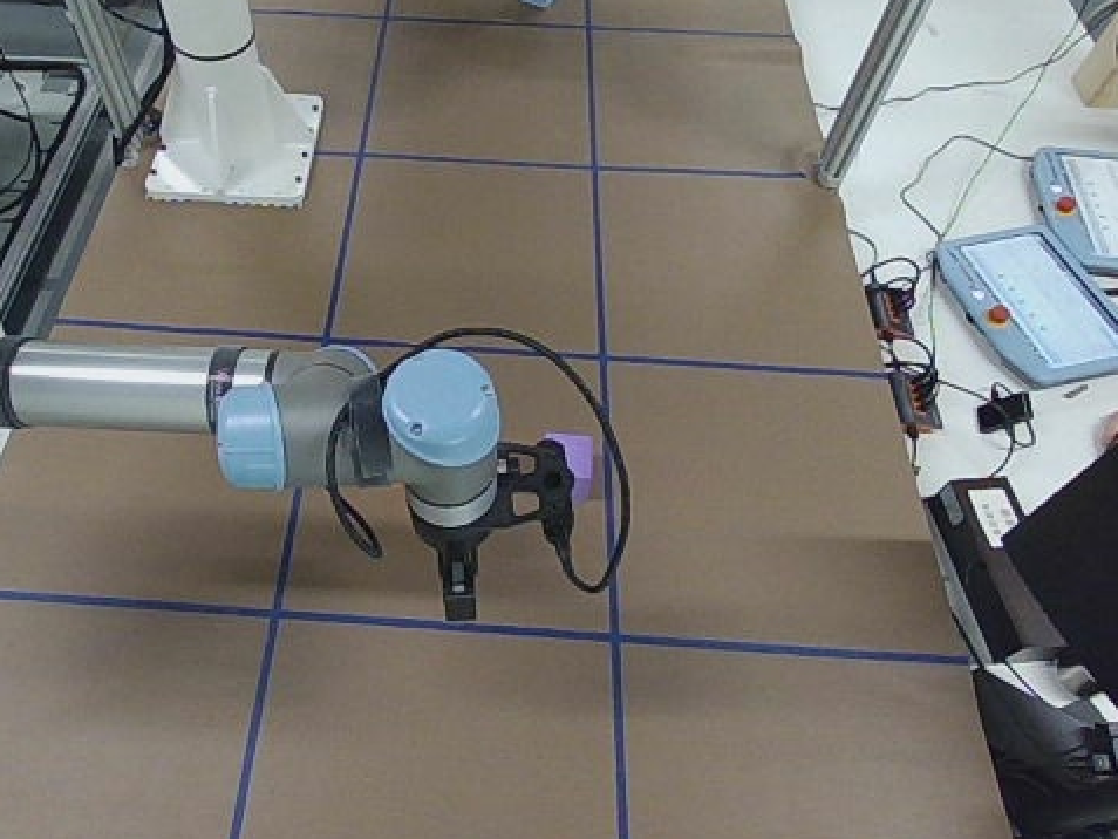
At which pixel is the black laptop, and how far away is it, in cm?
(1107, 558), 86.8 cm
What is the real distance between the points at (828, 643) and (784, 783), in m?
0.17
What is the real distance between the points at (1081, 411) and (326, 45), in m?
1.41
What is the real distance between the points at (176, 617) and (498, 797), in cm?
41.6
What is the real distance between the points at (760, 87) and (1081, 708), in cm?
108.7
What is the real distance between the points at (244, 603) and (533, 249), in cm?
68.2
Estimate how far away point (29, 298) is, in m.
2.33
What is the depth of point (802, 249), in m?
1.35
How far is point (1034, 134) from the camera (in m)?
1.67
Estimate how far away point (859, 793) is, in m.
0.91
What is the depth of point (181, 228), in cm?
137.4
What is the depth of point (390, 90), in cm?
157.8
